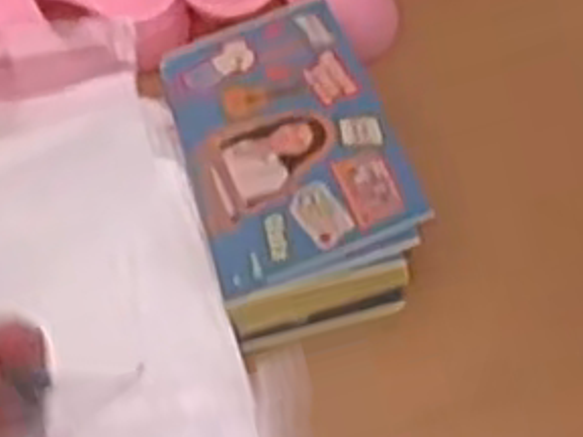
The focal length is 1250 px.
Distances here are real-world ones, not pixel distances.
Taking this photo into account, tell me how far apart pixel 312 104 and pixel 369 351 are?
8.6cm

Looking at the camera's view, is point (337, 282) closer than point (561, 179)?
Yes

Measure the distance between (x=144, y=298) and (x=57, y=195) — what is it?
1.82 inches

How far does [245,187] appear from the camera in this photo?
0.415m

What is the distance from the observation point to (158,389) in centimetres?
39.7

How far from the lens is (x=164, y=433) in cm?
39.1

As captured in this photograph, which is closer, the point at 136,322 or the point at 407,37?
the point at 136,322

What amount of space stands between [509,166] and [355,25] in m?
0.077

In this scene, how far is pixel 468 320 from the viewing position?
0.434 m

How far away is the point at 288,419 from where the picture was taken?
398 millimetres

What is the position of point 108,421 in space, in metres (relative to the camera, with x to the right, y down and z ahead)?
(-0.057, 0.063, 0.392)

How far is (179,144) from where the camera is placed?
42.2 centimetres

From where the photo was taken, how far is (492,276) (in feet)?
1.443

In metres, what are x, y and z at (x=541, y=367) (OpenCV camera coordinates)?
(0.088, 0.052, 0.434)

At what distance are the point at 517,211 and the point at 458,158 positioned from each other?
0.029m

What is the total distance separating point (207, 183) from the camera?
416mm

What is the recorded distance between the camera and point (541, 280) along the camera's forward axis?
0.441 m

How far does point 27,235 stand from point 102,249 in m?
0.025

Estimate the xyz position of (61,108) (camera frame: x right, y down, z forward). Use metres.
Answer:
(-0.077, -0.037, 0.430)

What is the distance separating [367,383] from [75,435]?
9.7 cm
